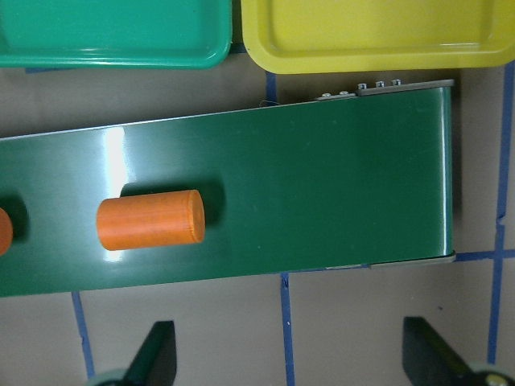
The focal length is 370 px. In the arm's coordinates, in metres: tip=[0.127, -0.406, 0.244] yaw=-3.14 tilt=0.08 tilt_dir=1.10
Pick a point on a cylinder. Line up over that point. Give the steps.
Cylinder: at (159, 219)
Going straight down, the gripper lands at: (280, 225)
Gap right in the image ≈ -0.099 m
Gap up in the image ≈ 0.014 m
Image right, in the arm's axes = (cos(yaw), sin(yaw)) = (cos(-3.14), sin(-3.14)) = (-1.000, -0.002)
Image up, in the arm's axes = (-sin(yaw), cos(yaw)) = (0.002, -1.000)
Move = gap right × image right + gap up × image up = -0.099 × (-1.000, -0.002) + 0.014 × (0.002, -1.000) = (0.099, -0.014) m
Target = tip + move = (0.127, -0.406) + (0.099, -0.014) = (0.226, -0.420) m
Length of the move = √(0.099² + (-0.014)²) = 0.100 m
Lined up before moving (within 0.02 m)? 0.100 ≥ 0.02, so no
